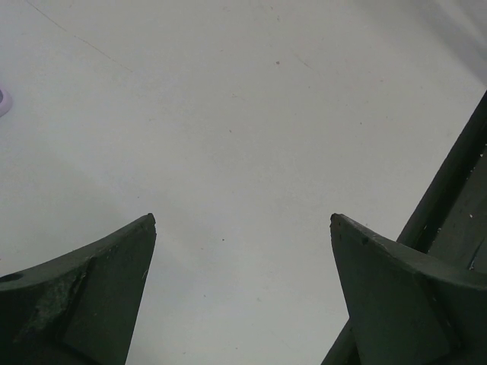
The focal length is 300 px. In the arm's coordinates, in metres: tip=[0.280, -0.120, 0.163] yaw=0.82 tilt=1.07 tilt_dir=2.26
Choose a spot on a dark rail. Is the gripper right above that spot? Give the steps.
Dark rail: pixel (456, 205)
Going straight down, the gripper lands at: (206, 228)
Error right in the picture ≈ 0.327 m
Error up in the picture ≈ 0.030 m
Picture right, in the arm's axes = (cos(yaw), sin(yaw)) = (cos(0.82), sin(0.82)) = (0.682, 0.731)
Picture up, in the arm's axes = (-sin(yaw), cos(yaw)) = (-0.731, 0.682)
Move = error right * picture right + error up * picture up = 0.327 * (0.682, 0.731) + 0.030 * (-0.731, 0.682) = (0.201, 0.259) m
Target = tip + move = (0.280, -0.120) + (0.201, 0.259) = (0.481, 0.139) m
Length of the move = sqrt(0.201^2 + 0.259^2) = 0.328 m
Lined up (within 0.02 m)? 0.328 >= 0.02, so no
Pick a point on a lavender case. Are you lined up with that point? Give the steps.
Lavender case: pixel (3, 100)
Going straight down, the gripper lands at: (206, 228)
Error right in the picture ≈ -0.184 m
Error up in the picture ≈ 0.110 m
Picture right, in the arm's axes = (cos(yaw), sin(yaw)) = (cos(0.82), sin(0.82)) = (0.682, 0.731)
Picture up, in the arm's axes = (-sin(yaw), cos(yaw)) = (-0.731, 0.682)
Move = error right * picture right + error up * picture up = -0.184 * (0.682, 0.731) + 0.110 * (-0.731, 0.682) = (-0.206, -0.059) m
Target = tip + move = (0.280, -0.120) + (-0.206, -0.059) = (0.074, -0.179) m
Length of the move = sqrt((-0.206)^2 + (-0.059)^2) = 0.214 m
Lined up (within 0.02 m)? 0.214 >= 0.02, so no
